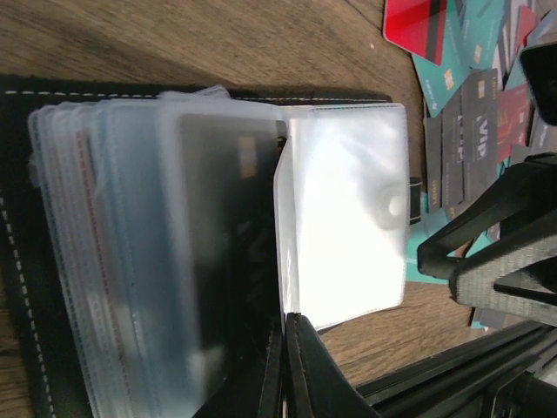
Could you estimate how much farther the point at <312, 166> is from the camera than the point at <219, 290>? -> ~1.4 in.
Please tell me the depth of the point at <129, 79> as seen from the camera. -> ~3.6 in.
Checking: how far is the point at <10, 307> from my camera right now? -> ~3.2 in.
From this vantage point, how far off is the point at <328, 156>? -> ~5.2 in.
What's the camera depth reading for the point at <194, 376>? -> ~3.6 in.
